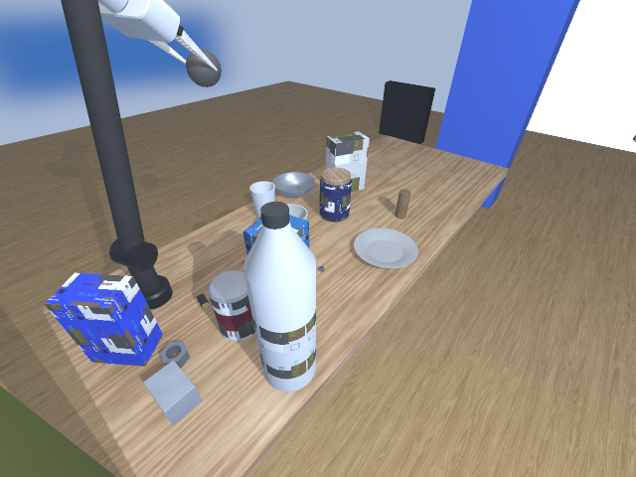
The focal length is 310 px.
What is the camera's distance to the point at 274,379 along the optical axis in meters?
0.468

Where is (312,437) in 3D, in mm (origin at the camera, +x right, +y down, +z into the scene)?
(-21, 779, 1209)

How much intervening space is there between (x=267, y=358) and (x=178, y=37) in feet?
1.722

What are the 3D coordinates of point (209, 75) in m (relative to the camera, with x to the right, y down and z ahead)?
(-0.212, -0.318, 0.602)

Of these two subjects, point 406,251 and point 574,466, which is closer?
point 406,251

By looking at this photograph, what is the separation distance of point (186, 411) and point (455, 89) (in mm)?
2560

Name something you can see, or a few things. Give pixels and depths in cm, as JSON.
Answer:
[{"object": "bowl", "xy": [293, 184], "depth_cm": 100.1}, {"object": "bottle", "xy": [282, 300], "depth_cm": 35.2}, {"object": "nut", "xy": [173, 350], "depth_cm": 53.1}, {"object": "plate", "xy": [386, 247], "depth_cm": 75.7}]

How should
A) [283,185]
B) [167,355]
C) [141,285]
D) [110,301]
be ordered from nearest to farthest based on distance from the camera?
[110,301] < [167,355] < [141,285] < [283,185]

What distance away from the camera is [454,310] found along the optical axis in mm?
1702

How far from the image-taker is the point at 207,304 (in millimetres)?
612

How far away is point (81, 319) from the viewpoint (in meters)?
0.445

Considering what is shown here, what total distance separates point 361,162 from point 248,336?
60.6cm

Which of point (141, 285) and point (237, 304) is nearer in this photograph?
point (237, 304)

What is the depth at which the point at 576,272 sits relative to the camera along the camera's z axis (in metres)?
1.940

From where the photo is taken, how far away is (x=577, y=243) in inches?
85.31

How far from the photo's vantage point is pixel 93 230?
226.7 cm

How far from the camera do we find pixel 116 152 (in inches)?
18.35

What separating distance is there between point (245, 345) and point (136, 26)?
1.758ft
